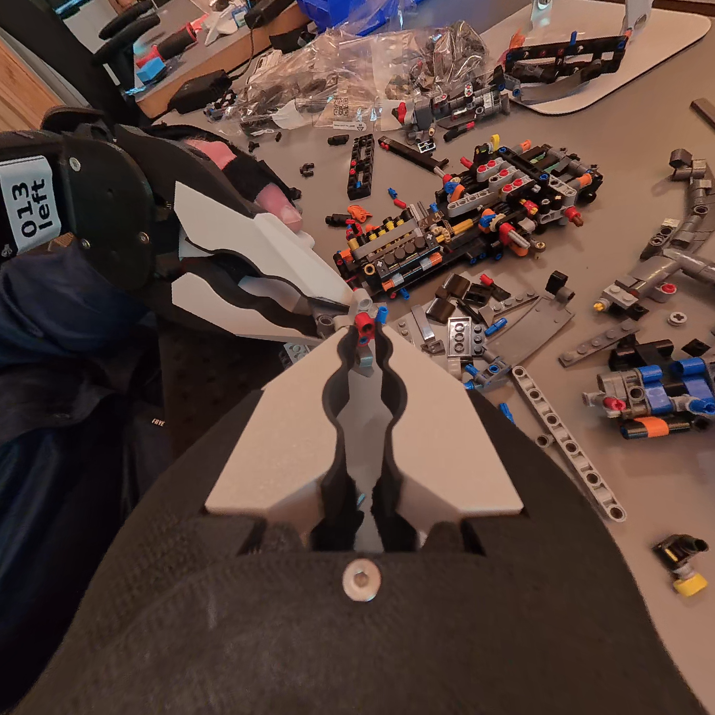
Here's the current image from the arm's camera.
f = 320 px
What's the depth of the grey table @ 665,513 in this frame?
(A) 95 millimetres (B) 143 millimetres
B
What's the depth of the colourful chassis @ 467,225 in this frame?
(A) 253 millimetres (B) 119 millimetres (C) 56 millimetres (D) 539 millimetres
A
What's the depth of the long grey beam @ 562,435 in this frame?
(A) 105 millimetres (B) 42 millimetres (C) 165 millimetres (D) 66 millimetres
C
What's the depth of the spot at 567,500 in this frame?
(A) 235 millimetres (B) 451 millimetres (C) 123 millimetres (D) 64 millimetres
D
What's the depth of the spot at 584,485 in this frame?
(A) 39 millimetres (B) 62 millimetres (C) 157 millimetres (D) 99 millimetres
C
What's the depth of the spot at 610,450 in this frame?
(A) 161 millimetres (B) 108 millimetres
A
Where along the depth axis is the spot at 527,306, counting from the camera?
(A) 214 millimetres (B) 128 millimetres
A
